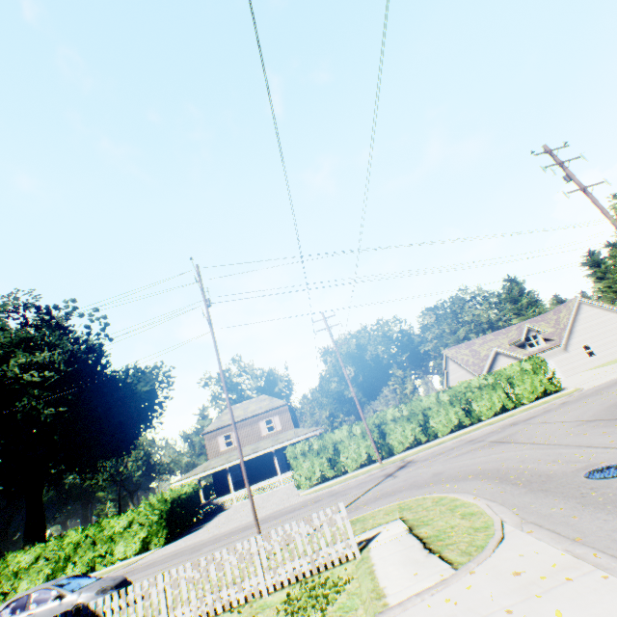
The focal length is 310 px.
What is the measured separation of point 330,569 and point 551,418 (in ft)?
47.2

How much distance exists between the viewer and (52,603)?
10398 mm

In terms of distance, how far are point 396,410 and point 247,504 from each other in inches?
629

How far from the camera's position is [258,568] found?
7.94 metres

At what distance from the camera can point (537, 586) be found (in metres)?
4.57

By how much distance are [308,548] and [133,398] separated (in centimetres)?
5154

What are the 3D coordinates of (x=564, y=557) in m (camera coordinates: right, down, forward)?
(4.14, 4.03, 4.99)

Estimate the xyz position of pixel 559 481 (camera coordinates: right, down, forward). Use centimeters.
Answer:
(653, 450, 802)

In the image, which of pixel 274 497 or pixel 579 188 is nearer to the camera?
pixel 579 188

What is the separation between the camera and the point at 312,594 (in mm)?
6855

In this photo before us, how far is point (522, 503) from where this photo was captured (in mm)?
7527

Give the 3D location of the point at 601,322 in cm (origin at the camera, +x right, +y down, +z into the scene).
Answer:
(3432, 164, 3619)

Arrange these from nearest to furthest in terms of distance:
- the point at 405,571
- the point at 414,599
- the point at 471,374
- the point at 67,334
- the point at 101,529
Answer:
1. the point at 414,599
2. the point at 405,571
3. the point at 101,529
4. the point at 471,374
5. the point at 67,334

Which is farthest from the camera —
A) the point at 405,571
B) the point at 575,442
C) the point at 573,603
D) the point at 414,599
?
the point at 575,442

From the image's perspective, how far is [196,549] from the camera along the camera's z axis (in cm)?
1658

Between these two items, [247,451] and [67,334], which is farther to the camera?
[67,334]

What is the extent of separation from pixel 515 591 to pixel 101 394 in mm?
56807

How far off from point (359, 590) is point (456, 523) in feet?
9.56

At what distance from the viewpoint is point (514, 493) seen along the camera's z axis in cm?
841

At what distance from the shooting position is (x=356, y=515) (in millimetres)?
11875

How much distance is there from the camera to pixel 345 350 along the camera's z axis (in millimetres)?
70812

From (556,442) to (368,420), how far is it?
14789 mm

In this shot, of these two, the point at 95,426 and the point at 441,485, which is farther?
the point at 95,426
